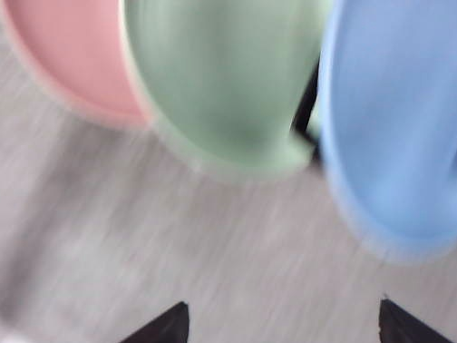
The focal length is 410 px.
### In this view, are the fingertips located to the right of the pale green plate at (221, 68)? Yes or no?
Yes.

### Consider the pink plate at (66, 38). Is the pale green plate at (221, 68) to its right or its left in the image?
Right.

